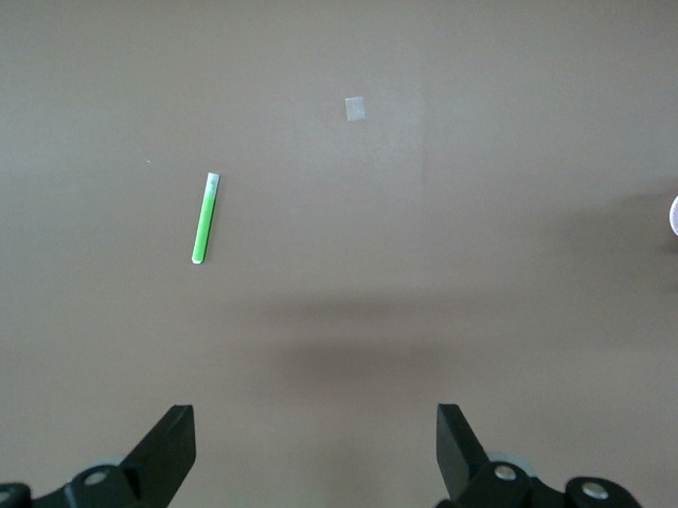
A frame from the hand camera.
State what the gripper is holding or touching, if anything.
The gripper isn't holding or touching anything.
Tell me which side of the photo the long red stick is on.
The long stick is on the left side, but it is green and white rather than red.
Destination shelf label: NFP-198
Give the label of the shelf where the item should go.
The item should go to the shelf labelled NFP-198.
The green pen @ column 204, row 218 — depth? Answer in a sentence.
The green pen @ column 204, row 218 sits 579 mm from the camera.
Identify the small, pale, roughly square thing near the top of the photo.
A small pale square patch
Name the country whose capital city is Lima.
Lima is the capital of Peru.
